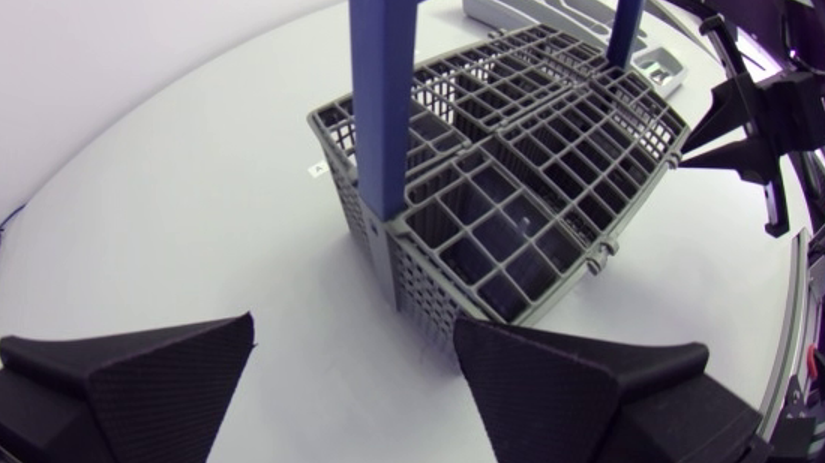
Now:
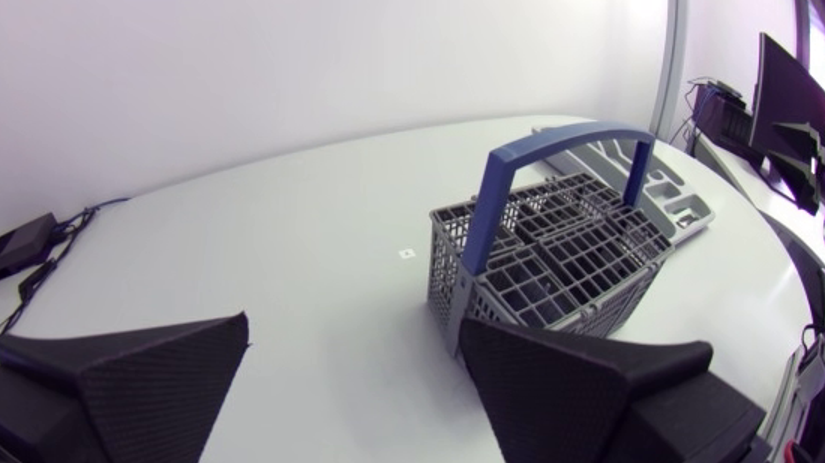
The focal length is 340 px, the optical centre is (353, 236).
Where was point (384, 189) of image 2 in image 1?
[279, 91]
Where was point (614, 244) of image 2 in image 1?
[614, 126]
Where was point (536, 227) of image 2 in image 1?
[486, 108]
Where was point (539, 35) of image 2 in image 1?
out of view
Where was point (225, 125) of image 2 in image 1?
[90, 80]
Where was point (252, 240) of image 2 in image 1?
[138, 206]
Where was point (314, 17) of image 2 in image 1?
out of view
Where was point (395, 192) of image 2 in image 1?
[292, 91]
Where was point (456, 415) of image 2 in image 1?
[424, 390]
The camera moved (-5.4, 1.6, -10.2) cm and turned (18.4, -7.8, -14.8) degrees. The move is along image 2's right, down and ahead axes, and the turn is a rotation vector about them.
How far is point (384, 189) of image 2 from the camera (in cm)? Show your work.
Same point in image 1: (279, 91)
Lens distortion: too large to triangulate
Depth by eye ≈ 55.1 cm
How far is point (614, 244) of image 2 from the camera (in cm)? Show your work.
Same point in image 1: (614, 126)
Lens distortion: too large to triangulate
Depth by eye ≈ 23.2 cm
